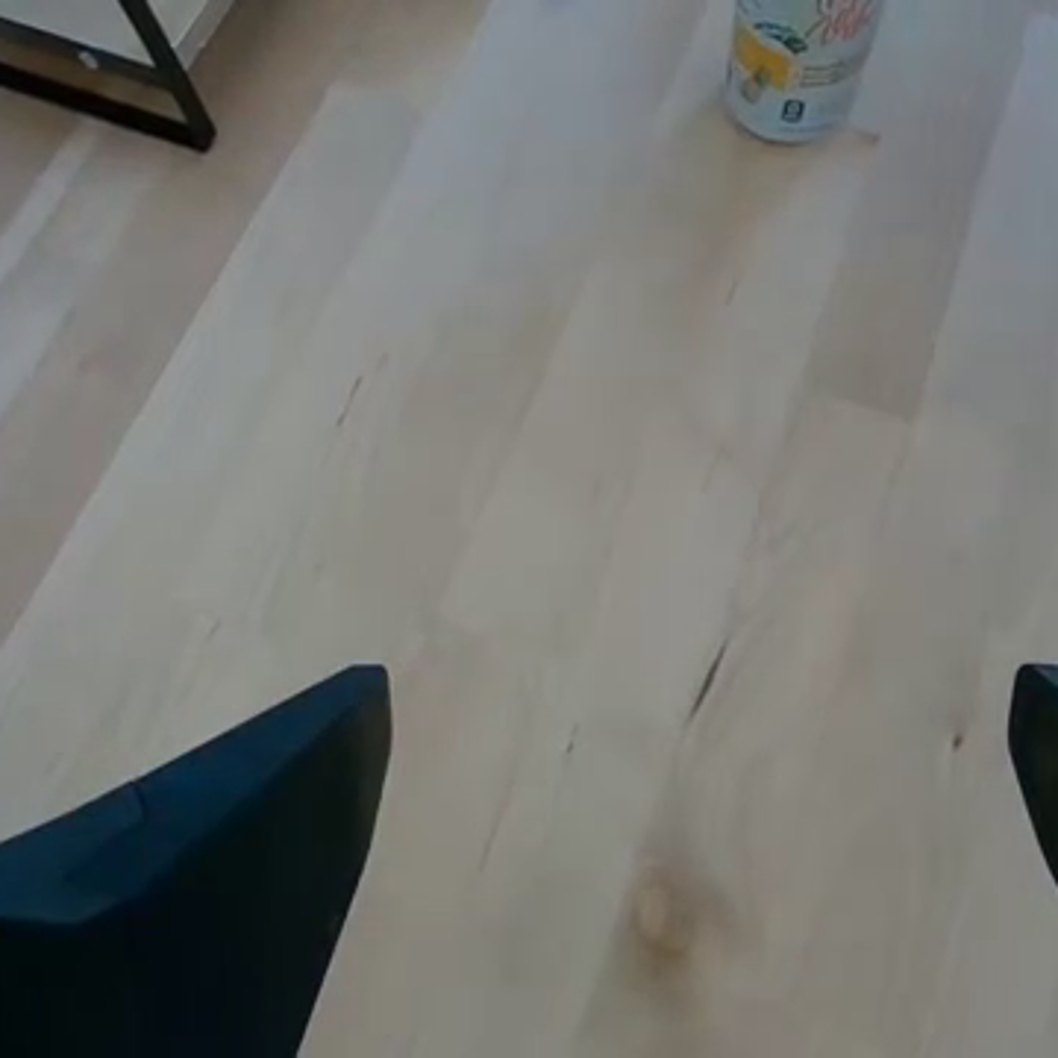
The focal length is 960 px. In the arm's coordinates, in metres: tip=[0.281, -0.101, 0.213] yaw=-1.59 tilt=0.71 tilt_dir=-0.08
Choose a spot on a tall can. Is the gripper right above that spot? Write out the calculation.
Tall can: pixel (786, 54)
Where the gripper would land: (601, 830)
Gap right in the picture ≈ 0.069 m
Gap up in the picture ≈ 0.286 m
Picture right, in the arm's axes = (cos(yaw), sin(yaw)) = (cos(-1.59), sin(-1.59)) = (-0.019, -1.000)
Picture up, in the arm's axes = (-sin(yaw), cos(yaw)) = (1.000, -0.019)
Move = gap right × picture right + gap up × picture up = 0.069 × (-0.019, -1.000) + 0.286 × (1.000, -0.019) = (0.285, -0.074) m
Goal = tip + move = (0.281, -0.101) + (0.285, -0.074) = (0.566, -0.175) m
Distance to move = √(0.285² + (-0.074)²) = 0.294 m
Lined up (within 0.02 m)? 0.294 ≥ 0.02, so no
